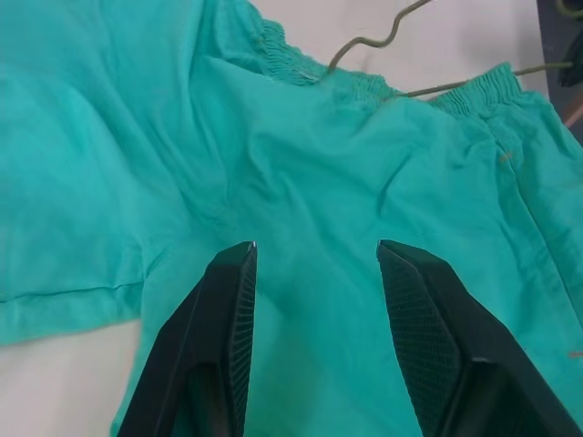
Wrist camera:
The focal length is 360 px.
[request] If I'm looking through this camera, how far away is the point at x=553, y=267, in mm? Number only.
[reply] 197
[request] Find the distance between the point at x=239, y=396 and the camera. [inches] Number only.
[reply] 2.8
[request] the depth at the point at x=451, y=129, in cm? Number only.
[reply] 24.5
